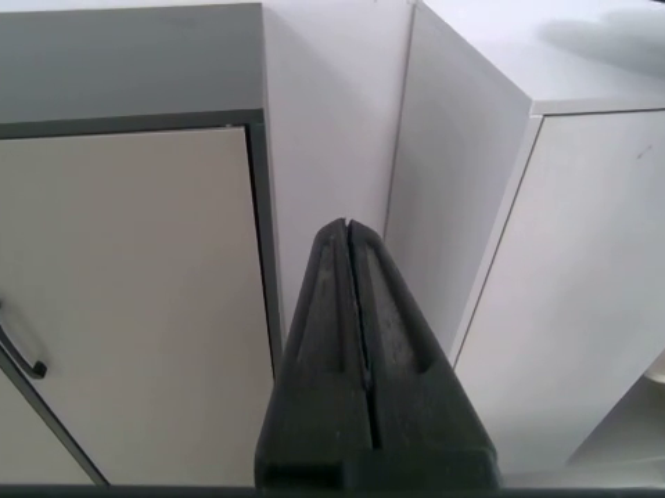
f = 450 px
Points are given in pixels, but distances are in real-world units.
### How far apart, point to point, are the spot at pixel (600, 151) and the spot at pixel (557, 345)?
9.1 inches

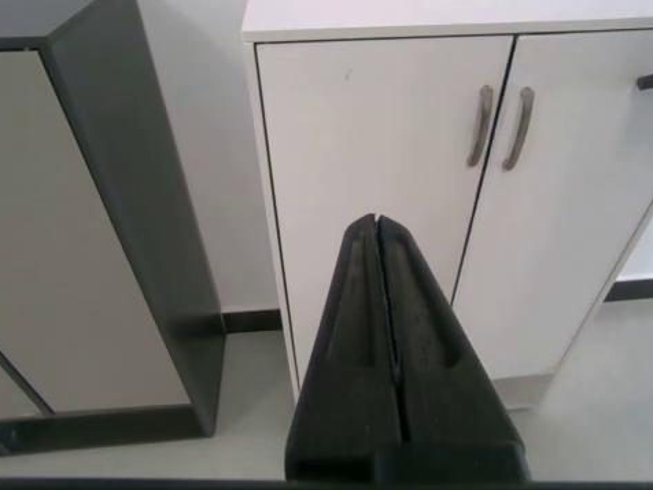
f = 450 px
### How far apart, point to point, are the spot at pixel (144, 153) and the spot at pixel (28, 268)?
7.7 inches

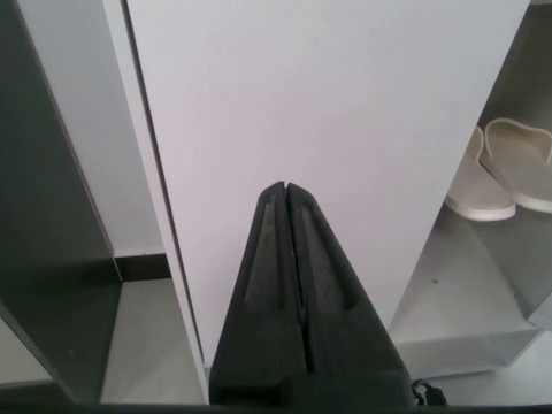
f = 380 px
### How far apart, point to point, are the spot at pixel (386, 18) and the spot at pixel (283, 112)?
3.2 inches

